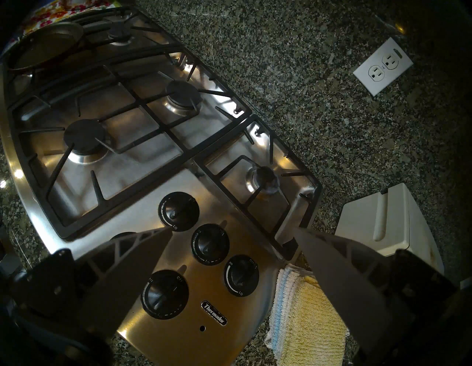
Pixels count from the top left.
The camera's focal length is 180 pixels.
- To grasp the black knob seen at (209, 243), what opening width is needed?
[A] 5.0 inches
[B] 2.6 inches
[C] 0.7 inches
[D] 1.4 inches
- [B]
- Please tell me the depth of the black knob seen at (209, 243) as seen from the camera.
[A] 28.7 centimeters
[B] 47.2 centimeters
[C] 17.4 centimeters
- [A]
